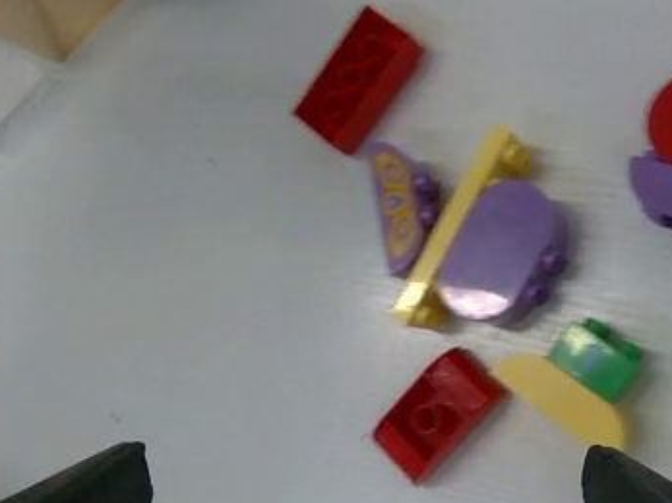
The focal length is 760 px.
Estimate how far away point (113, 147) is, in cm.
45.5
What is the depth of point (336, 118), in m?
0.37
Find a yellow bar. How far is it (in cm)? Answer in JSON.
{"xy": [502, 157], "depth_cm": 32.6}
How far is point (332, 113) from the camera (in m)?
0.37
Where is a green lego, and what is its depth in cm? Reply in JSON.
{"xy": [593, 353], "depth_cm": 30.9}
